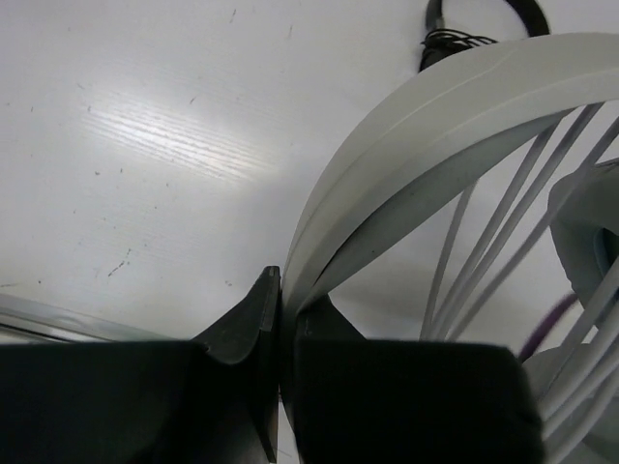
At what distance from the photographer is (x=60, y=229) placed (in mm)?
418

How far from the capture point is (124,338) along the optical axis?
1.462ft

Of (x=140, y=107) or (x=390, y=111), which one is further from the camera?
(x=140, y=107)

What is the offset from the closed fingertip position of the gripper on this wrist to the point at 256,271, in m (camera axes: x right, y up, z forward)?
(-0.057, -0.026, 0.306)

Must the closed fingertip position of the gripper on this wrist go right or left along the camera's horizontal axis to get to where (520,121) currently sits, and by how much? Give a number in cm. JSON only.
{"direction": "right", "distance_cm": 5.2}

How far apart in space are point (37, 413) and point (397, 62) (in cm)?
48.5

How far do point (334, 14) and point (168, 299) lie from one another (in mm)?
380

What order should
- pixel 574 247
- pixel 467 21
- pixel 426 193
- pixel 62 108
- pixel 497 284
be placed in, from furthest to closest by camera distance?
pixel 497 284
pixel 467 21
pixel 62 108
pixel 574 247
pixel 426 193

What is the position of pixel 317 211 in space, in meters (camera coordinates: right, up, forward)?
(0.002, 0.006, 0.100)

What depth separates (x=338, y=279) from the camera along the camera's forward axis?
103mm

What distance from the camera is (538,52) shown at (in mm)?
86

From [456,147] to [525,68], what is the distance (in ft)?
0.078

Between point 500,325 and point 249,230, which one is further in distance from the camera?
point 500,325

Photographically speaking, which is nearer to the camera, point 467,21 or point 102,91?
point 102,91

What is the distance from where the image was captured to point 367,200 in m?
0.090

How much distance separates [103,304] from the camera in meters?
0.436

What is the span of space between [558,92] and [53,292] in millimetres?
497

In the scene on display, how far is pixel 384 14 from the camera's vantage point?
1.430 feet

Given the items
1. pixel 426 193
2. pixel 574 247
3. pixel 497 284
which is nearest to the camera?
pixel 426 193

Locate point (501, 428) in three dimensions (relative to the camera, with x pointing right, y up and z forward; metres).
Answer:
(0.015, -0.015, 0.030)

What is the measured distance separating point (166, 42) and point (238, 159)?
0.145 meters

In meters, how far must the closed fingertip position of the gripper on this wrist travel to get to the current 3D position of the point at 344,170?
0.064

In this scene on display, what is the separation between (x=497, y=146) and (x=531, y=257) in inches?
19.05

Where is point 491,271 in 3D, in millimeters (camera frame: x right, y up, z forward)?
(240, -47, 499)

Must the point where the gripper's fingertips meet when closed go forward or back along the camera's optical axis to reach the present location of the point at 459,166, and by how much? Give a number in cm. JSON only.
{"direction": "back", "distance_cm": 5.6}

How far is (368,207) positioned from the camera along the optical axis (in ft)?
0.296

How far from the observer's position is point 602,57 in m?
0.081
